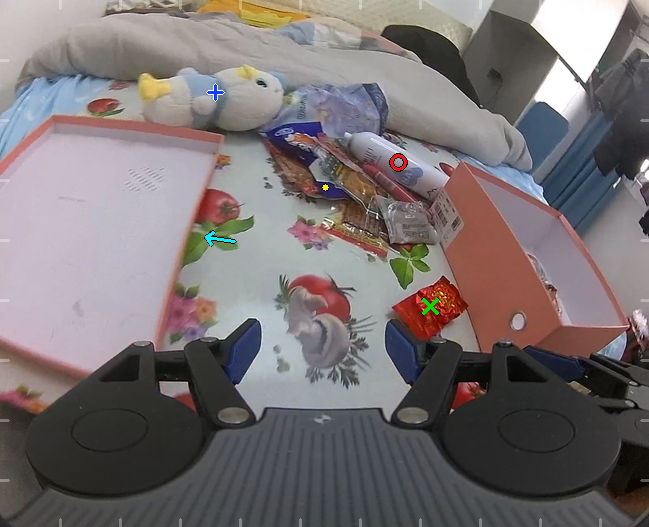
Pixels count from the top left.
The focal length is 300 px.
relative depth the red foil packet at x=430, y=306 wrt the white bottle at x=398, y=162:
-0.164 m.
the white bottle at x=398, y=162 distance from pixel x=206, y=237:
0.356 m.
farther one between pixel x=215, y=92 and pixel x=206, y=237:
Pixel x=215, y=92.
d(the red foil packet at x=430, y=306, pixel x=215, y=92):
0.422 m.
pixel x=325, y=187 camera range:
0.412 m.
